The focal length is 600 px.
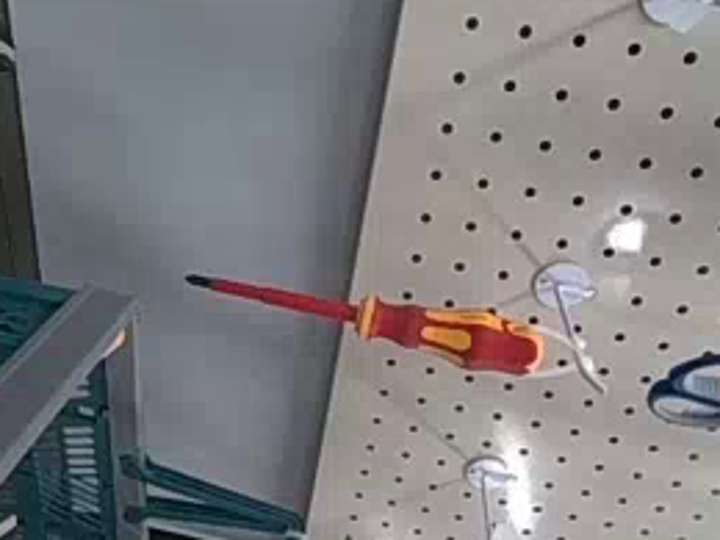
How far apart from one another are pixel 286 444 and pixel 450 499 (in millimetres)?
150

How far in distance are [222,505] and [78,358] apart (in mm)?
169

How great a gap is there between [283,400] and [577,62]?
33.8cm

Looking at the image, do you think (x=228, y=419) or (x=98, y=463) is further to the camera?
(x=228, y=419)

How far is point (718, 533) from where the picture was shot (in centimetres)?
49.0

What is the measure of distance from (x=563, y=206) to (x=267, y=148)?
0.644 feet

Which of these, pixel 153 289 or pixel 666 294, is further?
pixel 153 289

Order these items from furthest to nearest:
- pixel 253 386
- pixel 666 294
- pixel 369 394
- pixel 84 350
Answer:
1. pixel 253 386
2. pixel 369 394
3. pixel 666 294
4. pixel 84 350

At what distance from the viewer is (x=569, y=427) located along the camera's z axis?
0.457m

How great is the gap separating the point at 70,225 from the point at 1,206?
0.052 meters

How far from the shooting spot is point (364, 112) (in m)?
0.396

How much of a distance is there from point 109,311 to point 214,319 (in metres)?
0.193

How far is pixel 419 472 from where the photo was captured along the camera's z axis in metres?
0.494

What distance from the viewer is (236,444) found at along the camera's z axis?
1.788 feet

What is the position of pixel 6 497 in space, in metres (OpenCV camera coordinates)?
(-0.248, 0.160, 0.394)

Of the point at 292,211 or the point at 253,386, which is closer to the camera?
the point at 292,211

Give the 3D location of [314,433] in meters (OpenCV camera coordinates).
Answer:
(-0.041, 0.145, 0.526)

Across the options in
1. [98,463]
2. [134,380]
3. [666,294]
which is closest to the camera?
[134,380]

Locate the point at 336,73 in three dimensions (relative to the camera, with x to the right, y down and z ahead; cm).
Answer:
(-1.6, -12.5, 38.7)

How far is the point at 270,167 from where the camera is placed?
42.1 centimetres

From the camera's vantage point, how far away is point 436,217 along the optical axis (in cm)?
39.3

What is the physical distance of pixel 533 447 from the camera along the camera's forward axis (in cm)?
46.9

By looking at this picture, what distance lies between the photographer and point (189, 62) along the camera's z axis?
1.295 ft
